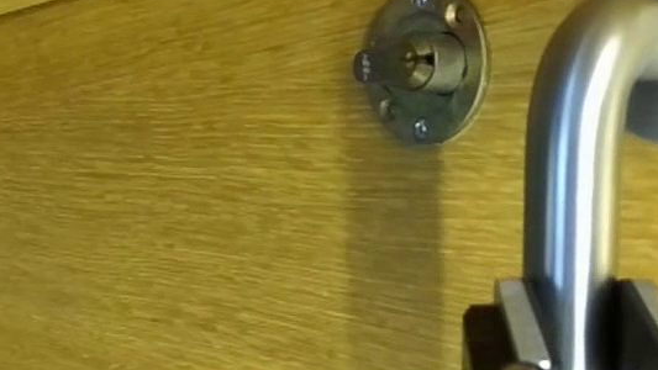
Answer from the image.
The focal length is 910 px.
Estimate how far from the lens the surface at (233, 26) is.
That's 339 mm.
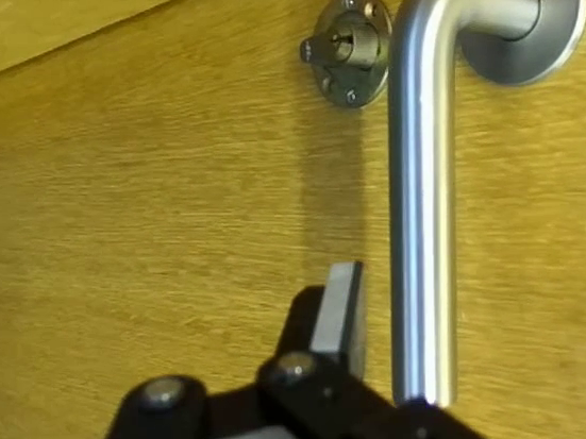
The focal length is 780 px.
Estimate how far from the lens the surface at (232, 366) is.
That's 399 mm.
